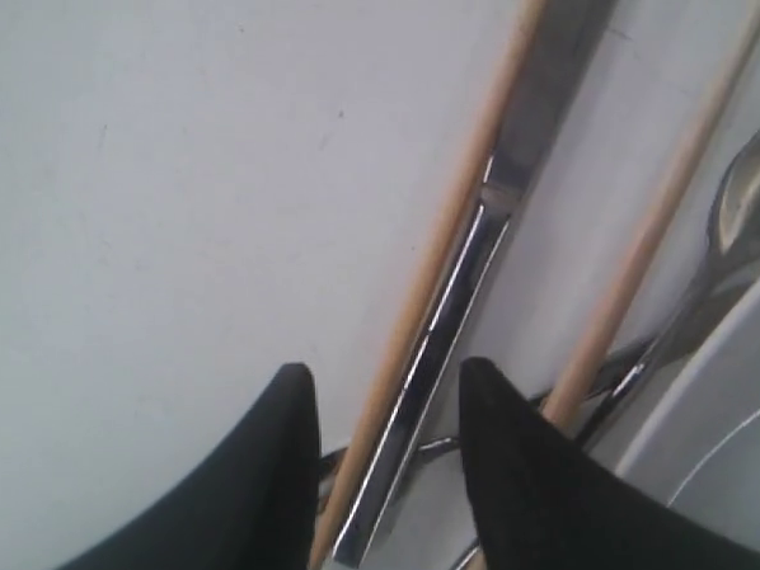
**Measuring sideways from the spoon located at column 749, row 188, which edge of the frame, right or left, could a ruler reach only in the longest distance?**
Left.

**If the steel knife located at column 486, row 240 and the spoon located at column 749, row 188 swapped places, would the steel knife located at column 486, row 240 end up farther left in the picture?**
No.

